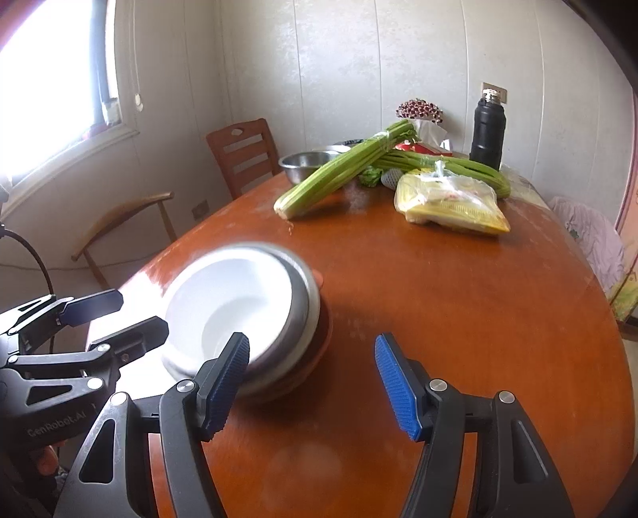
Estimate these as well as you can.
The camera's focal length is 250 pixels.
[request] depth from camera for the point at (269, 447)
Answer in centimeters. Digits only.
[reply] 15.6
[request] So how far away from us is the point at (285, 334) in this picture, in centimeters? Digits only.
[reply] 15.4
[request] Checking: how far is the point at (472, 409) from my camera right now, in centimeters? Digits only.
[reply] 6.3
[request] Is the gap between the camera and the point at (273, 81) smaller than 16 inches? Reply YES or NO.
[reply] NO
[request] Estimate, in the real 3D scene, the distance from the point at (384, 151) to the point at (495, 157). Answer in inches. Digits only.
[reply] 14.5
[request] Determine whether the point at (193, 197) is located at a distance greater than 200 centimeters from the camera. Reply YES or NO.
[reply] NO
